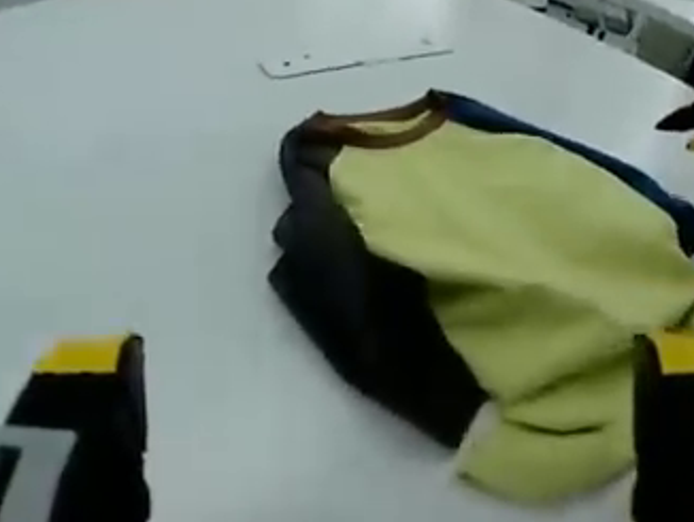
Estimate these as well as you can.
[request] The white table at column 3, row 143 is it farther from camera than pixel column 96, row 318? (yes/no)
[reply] Yes
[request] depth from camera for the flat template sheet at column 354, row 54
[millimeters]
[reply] That's 539 mm.
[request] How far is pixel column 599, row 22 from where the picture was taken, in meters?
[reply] The depth is 2.549 m.
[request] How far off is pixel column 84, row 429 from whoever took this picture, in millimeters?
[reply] 73 mm from the camera.
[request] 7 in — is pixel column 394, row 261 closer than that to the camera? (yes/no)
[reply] No
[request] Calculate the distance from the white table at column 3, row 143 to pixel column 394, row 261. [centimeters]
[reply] I'd say 39.3 cm.
